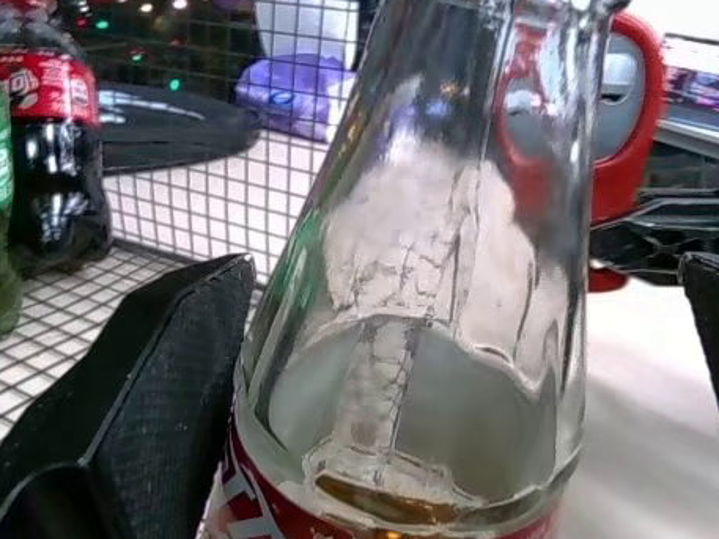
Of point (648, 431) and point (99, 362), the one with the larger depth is point (648, 431).
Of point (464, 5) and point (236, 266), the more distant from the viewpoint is point (236, 266).
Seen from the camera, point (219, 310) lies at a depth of 8.5 centimetres.
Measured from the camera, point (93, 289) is 32.7 centimetres away.
